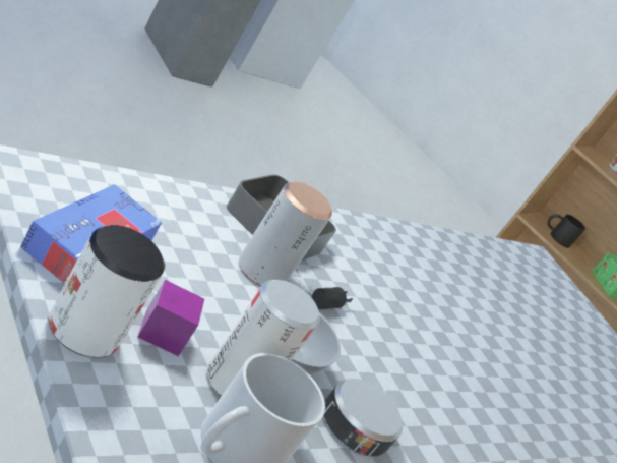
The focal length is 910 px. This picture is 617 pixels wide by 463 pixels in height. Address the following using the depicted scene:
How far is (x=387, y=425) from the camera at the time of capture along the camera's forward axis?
0.95m

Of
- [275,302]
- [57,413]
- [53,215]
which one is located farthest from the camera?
[53,215]

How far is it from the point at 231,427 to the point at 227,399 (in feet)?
0.09

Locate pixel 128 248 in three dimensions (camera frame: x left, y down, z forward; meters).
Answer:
(0.164, 0.016, 0.822)

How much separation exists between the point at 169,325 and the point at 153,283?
9.1cm

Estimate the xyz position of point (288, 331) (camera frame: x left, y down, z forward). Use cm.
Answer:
(1.9, 9.4, 85.3)

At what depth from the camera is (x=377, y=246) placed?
1.35m

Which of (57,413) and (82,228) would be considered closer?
(57,413)

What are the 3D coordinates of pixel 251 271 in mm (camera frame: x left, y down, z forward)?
(69, 48, 1089)

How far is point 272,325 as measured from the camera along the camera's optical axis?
2.798 feet

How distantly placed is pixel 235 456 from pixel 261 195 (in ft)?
1.71

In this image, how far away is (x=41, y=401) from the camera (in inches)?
31.82

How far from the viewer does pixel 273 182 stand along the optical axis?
126.6 centimetres

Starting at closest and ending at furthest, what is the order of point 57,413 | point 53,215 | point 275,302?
point 57,413 < point 275,302 < point 53,215

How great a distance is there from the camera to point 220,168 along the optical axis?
2752 millimetres

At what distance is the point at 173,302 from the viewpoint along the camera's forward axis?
2.963ft

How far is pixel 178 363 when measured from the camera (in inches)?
35.81

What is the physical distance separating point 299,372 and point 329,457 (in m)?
0.12

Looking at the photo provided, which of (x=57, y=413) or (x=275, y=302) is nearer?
(x=57, y=413)

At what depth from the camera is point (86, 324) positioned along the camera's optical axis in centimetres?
82.1

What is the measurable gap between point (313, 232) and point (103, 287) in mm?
325

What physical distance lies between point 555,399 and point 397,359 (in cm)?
27.9
